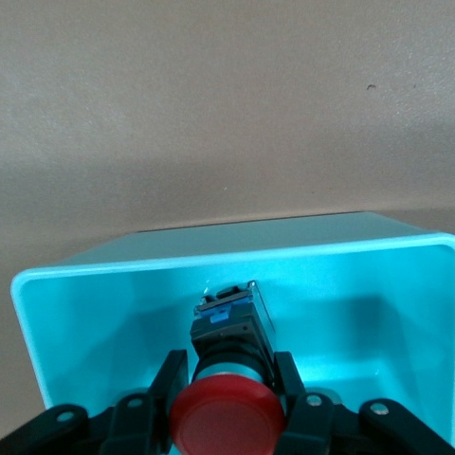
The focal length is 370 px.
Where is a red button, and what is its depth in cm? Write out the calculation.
Position in the image: (226, 414)
Edge pixels: (170, 414), (283, 414)
Span in pixels = 283 - 170 = 113 px
Actual span ≈ 3.6 cm
Distance from the camera = focal length × actual span / span in pixels = 370 × 3.6 / 113 = 11.8 cm
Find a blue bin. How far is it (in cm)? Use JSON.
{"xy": [364, 289], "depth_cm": 18.3}
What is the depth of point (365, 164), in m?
0.169
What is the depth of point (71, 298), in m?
0.137
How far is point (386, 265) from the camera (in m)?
0.174
